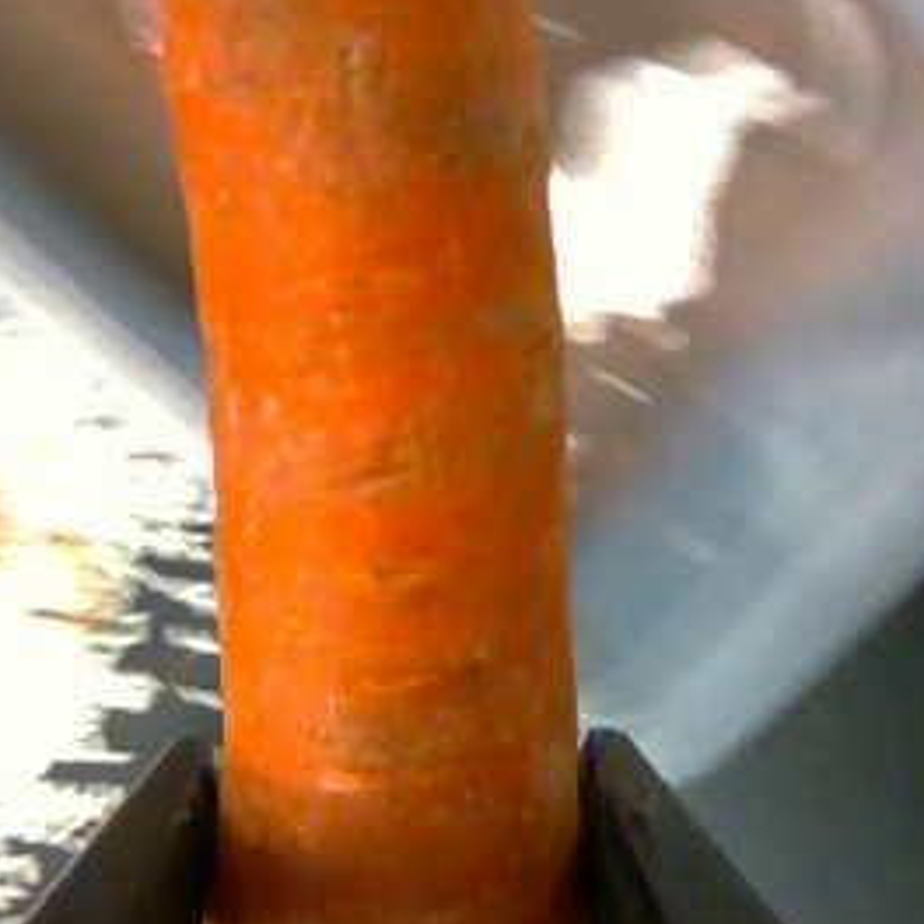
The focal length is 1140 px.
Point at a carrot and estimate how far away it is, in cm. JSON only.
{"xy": [351, 78], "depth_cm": 7.8}
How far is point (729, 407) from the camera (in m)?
0.277
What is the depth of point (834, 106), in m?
0.272
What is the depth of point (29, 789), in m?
0.271
